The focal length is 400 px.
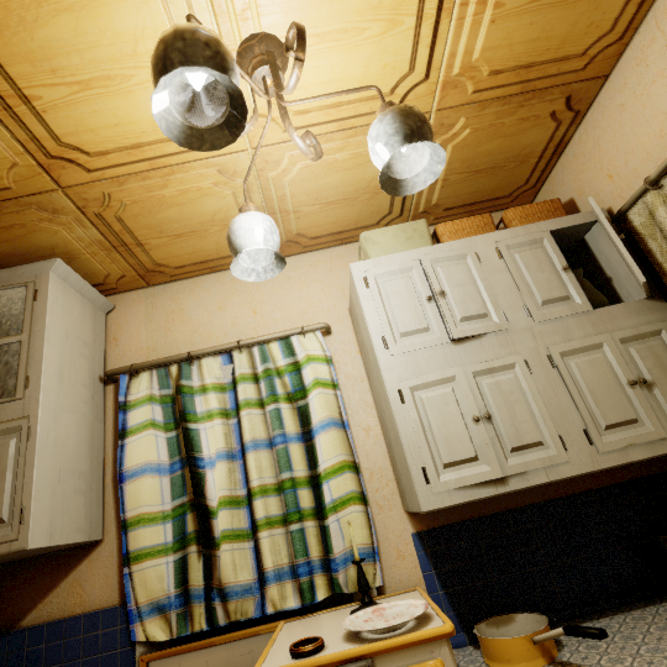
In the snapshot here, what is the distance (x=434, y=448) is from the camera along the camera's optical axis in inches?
61.2

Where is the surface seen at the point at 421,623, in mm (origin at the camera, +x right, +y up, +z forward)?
(283, -935, 1291)

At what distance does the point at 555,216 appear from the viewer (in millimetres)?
2108

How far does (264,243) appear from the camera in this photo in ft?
4.58

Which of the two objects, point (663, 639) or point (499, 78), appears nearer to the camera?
point (663, 639)

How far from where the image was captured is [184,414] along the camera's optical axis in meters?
1.99

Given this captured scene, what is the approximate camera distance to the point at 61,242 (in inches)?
76.9

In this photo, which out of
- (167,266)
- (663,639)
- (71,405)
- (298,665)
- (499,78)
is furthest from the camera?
(167,266)

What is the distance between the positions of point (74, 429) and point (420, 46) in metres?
2.22

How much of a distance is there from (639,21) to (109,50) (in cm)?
203

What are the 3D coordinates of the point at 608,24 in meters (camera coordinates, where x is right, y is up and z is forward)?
(1.10, 1.24, 1.61)

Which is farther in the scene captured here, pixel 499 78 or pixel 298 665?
pixel 499 78

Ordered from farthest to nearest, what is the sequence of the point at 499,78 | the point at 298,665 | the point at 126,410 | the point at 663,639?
the point at 126,410 > the point at 499,78 > the point at 663,639 > the point at 298,665

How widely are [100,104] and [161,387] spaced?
1342 mm

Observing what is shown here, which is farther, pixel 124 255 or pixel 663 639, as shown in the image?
pixel 124 255

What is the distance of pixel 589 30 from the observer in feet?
5.28

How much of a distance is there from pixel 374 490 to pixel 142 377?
4.50 ft

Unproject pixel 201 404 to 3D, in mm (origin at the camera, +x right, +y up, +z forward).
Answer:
(-691, -371, 2049)

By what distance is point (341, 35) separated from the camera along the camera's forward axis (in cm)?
140

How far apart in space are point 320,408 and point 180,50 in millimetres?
1528

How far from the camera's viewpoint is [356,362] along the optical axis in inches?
86.9

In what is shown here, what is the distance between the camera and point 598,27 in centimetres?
161

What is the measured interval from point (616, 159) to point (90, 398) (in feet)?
9.33
